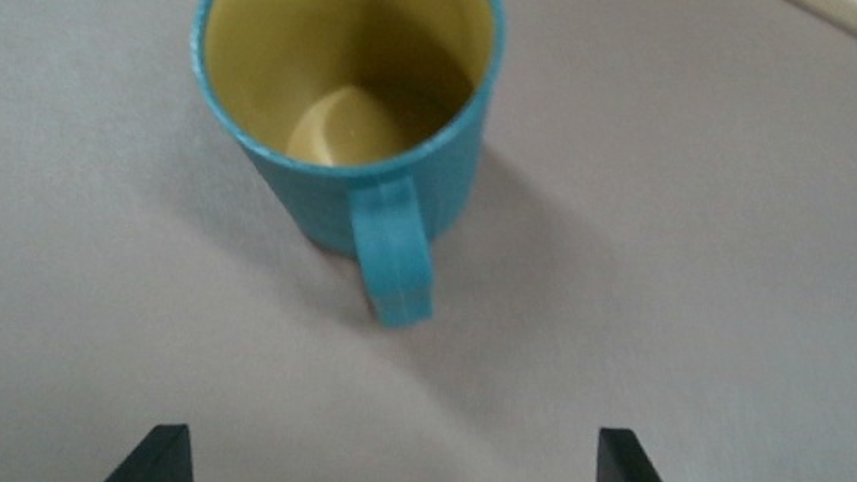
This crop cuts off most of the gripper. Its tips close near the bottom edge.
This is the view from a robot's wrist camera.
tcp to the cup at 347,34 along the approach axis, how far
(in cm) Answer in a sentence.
The axial distance from the jaws to the cup at 347,34 is 8.6 centimetres.
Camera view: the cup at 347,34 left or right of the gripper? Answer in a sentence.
Relative to the gripper, the cup at 347,34 is on the left.
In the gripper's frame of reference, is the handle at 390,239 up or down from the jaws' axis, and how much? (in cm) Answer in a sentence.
In the gripper's own frame, the vertical correction needed to align with the handle at 390,239 is 5.4 centimetres up.
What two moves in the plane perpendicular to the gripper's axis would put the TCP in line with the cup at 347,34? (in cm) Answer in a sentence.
To center the cup at 347,34 on the tool axis, the gripper moves 2.1 centimetres left and 11.5 centimetres up.
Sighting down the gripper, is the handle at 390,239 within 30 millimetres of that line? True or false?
False.
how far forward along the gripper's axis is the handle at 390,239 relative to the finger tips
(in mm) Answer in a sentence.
Ignoring sideways offset, the handle at 390,239 is ahead of the fingertips along the gripper's axis by 11 millimetres.
